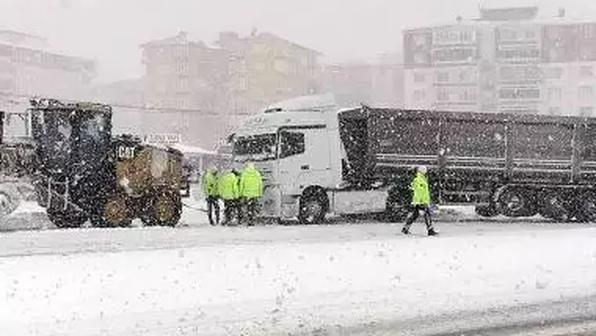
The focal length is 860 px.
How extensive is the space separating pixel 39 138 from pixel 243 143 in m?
6.64

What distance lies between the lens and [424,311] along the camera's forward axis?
11.2 meters

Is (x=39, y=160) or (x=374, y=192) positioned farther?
(x=374, y=192)

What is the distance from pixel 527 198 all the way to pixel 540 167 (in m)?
1.09

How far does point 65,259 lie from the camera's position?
14.3 metres

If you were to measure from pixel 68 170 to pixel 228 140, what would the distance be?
21.2 feet

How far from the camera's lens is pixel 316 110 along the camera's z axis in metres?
25.9

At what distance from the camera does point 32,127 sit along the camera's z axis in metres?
22.0

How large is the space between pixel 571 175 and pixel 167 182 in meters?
13.4

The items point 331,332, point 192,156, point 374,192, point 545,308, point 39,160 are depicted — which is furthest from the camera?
point 192,156

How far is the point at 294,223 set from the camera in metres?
25.5

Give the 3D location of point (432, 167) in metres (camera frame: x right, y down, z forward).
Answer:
(4.13, -0.03, 26.54)

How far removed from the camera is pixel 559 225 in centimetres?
2595

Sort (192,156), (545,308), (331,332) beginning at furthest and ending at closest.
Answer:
(192,156)
(545,308)
(331,332)

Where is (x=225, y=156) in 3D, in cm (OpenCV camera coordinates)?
(-234, -38, 2771)

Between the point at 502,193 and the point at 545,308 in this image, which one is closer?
the point at 545,308

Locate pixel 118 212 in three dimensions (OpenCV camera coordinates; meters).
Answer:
(-4.71, 1.17, 22.77)

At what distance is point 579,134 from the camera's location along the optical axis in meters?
28.5

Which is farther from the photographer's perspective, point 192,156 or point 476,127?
point 192,156

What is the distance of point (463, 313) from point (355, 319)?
154 cm

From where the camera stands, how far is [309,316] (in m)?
10.7

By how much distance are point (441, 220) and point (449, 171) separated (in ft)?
5.64

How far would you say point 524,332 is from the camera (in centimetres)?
957
